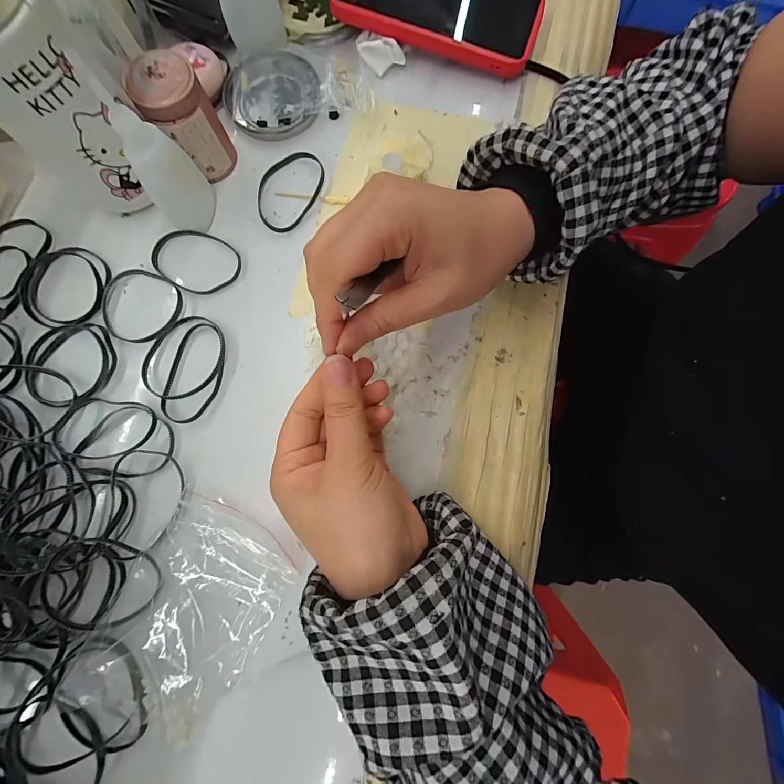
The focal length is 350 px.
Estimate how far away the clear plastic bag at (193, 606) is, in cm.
21.1
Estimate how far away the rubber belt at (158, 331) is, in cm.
26.0
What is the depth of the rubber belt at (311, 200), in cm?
27.8
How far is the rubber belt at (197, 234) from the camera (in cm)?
26.9
